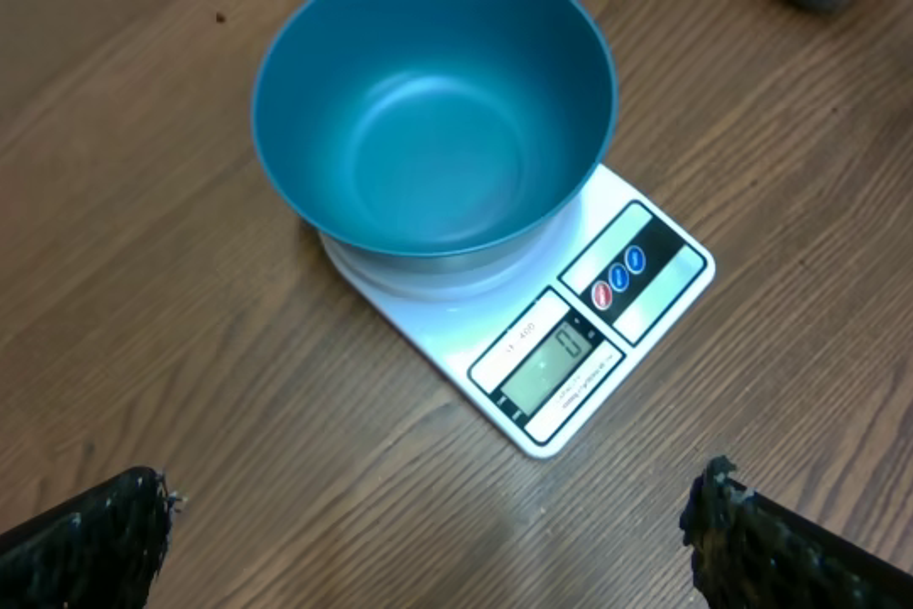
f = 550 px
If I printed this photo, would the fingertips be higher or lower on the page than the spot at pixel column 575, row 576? higher
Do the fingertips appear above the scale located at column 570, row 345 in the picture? no
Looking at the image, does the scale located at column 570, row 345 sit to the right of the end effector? yes
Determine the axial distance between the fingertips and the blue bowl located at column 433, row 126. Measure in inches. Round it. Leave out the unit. 10
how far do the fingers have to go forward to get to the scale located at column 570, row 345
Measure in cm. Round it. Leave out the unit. 18
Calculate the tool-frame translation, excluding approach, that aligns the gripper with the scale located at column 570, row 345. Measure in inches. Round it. right: 3; down: 3
